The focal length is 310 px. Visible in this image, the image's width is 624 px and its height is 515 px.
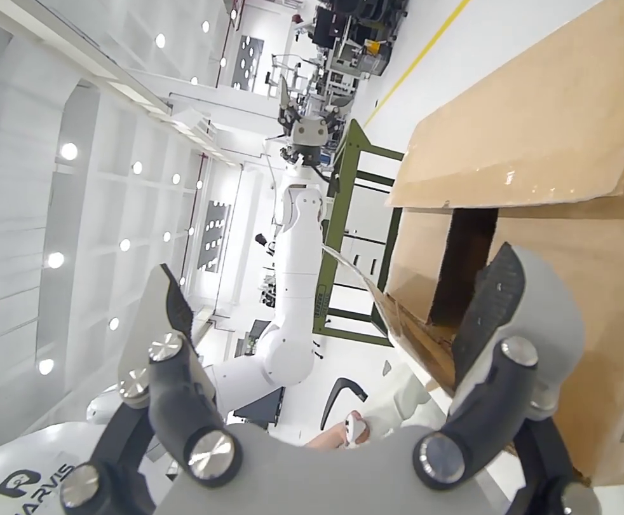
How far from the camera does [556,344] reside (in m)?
0.070

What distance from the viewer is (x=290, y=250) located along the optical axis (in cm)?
59.2

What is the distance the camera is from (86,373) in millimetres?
5522

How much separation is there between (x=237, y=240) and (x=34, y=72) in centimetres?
439.4

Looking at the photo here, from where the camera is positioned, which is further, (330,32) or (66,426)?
(330,32)

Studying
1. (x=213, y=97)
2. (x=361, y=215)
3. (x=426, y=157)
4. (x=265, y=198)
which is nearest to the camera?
(x=426, y=157)

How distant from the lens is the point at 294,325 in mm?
597

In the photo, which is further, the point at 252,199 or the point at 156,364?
the point at 252,199

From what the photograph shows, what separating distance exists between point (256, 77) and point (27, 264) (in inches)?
212.05

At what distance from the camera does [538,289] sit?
0.241ft

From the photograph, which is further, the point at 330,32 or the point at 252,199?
the point at 252,199

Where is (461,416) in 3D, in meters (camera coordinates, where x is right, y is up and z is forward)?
(0.032, -0.034, 0.062)

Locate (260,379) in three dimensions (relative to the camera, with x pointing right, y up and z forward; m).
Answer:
(-0.100, -0.230, 0.584)

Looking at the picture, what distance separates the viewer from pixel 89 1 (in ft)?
11.805

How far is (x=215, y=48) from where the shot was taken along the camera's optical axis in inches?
250.08

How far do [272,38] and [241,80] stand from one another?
3.700 ft

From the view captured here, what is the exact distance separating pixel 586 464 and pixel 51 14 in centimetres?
489.3

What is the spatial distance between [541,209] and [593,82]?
0.231ft

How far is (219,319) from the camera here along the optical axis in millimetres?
7378

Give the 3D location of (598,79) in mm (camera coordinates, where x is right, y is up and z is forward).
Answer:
(141, 88, 125)

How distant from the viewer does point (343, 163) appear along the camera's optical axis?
96.1 cm

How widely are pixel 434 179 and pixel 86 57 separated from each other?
202.46 inches

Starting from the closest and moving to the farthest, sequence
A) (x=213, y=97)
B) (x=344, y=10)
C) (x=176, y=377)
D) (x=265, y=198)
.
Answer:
(x=176, y=377) < (x=344, y=10) < (x=213, y=97) < (x=265, y=198)
